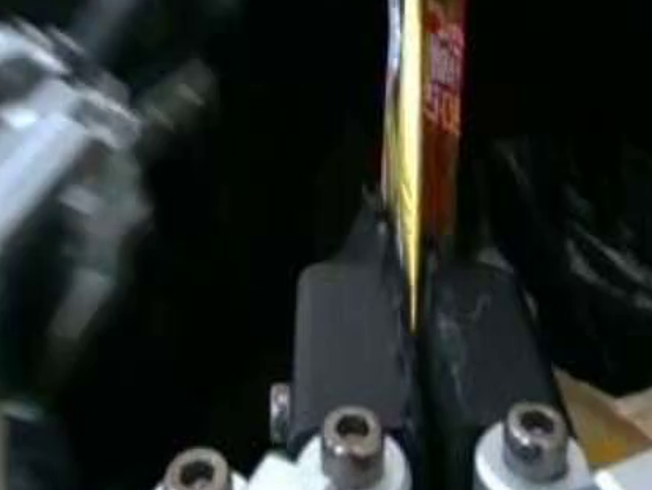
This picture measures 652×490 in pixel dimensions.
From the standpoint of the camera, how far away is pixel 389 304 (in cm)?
11.2

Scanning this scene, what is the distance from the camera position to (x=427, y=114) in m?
0.120

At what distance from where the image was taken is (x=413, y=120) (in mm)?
118

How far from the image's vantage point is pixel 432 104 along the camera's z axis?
12.2 centimetres

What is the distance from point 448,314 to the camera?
0.109 metres

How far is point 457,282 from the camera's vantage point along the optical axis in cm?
11.5

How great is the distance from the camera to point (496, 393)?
0.098 meters
